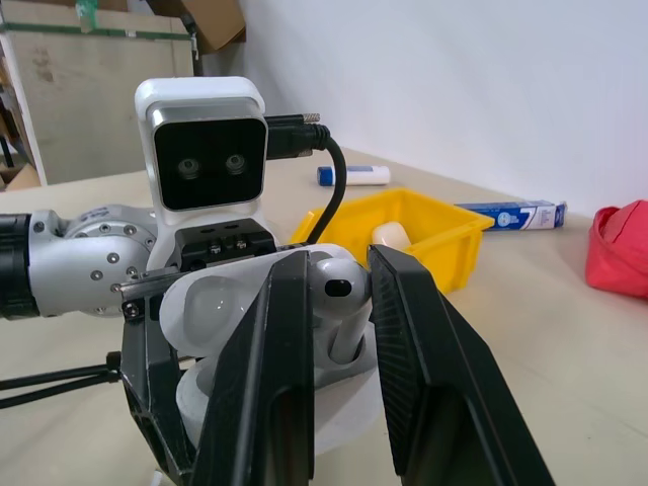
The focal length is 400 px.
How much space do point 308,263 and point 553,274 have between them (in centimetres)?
48.5

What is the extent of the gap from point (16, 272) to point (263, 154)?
153 millimetres

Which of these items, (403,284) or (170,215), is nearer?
(403,284)

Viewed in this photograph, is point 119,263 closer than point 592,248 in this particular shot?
Yes

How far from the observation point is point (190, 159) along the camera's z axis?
152 mm

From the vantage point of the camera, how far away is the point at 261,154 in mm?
167

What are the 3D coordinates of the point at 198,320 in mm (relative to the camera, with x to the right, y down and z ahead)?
(-31, 20, 99)

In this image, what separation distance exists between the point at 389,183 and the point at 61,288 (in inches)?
24.89

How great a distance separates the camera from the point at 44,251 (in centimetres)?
21.3

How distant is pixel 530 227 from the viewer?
1.948 feet

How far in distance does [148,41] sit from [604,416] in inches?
50.26

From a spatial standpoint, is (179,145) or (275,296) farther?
(179,145)

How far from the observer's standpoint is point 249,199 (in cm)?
17.9

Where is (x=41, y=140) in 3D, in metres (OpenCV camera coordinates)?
(-0.748, -0.272, 1.042)

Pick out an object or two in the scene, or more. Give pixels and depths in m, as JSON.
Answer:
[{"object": "tiny glossy white earbud", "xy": [343, 305], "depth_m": 0.094}]

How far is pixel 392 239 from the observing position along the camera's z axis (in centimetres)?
47.2

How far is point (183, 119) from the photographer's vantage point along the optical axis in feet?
0.47

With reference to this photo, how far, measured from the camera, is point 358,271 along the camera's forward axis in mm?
95
